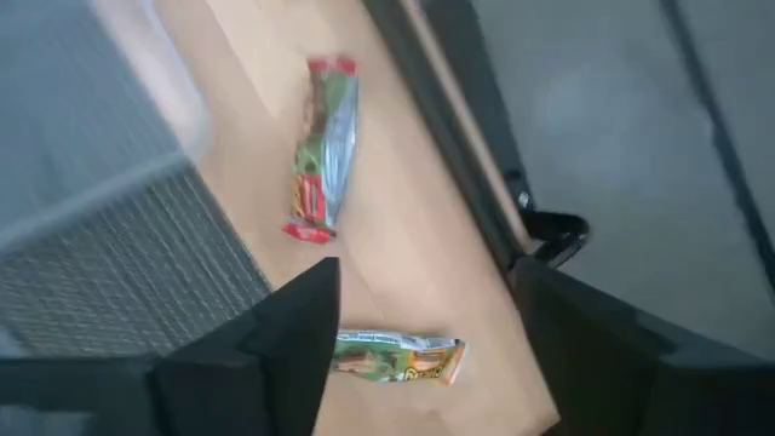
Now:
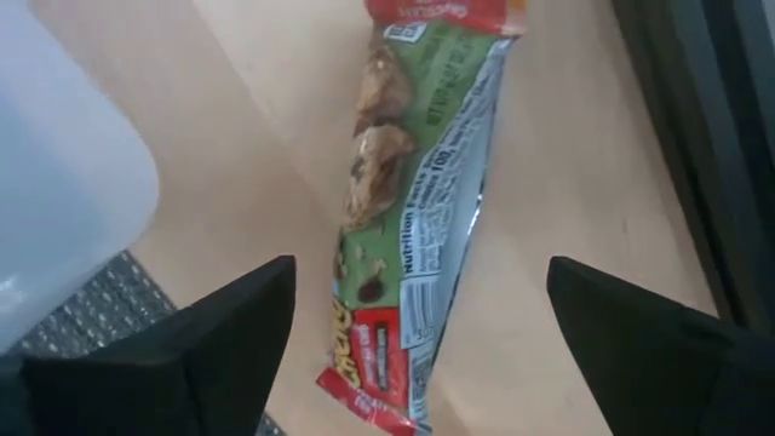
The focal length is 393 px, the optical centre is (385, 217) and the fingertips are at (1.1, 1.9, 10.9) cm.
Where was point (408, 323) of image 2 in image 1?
[324, 183]
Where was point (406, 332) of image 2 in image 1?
[324, 187]
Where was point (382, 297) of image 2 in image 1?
[314, 170]
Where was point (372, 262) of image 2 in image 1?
[310, 156]
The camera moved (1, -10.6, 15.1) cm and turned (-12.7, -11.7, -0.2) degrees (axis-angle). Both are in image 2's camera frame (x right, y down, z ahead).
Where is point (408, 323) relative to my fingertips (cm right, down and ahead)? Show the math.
Same point in image 1: (324, 183)
Lens distortion: small
Corrected for the turn = (324, 183) rotated by (12.7, 11.7, 0.2) degrees = (404, 93)
Parallax in y = 93 - 323 = -230 px
Pixels from centre = 93 - 217 = -124 px
Depth = (focal length · move down - pixels from centre · move ahead) / parallax = (393 · (-10.6) - (-124) · 15.1) / (-230) = (-4165.8 - (-1872.4)) / (-230) = -2293.4 / (-230) = 10.0 cm
Right of the camera = (x - centre x) · depth / focal length = (408 - 385) · 10.0 / 393 = 0.6 cm
Down from the camera = (y - centre y) · depth / focal length = (323 - 217) · 10.0 / 393 = 2.7 cm
From the fingertips = (right, down, depth) - fingertips = (0.6, 2.7, 10.0) - (1.1, 1.9, 10.9) = (-0.5, 0.8, -0.9) cm
Between the fingers? yes
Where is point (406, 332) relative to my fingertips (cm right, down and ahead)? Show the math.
Same point in image 1: (324, 187)
Lens distortion: small
Corrected for the turn = (324, 187) rotated by (12.7, 11.7, 0.2) degrees = (404, 97)
Parallax in y = 97 - 332 = -235 px
Pixels from centre = 97 - 217 = -120 px
Depth = (focal length · move down - pixels from centre · move ahead) / parallax = (393 · (-10.6) - (-120) · 15.1) / (-235) = (-4165.8 - (-1812)) / (-235) = -2353.8 / (-235) = 10.0 cm
Right of the camera = (x - centre x) · depth / focal length = (406 - 385) · 10.0 / 393 = 0.5 cm
Down from the camera = (y - centre y) · depth / focal length = (332 - 217) · 10.0 / 393 = 2.9 cm
From the fingertips = (right, down, depth) - fingertips = (0.5, 2.9, 10.0) - (1.1, 1.9, 10.9) = (-0.6, 1.0, -0.9) cm
Between the fingers? yes
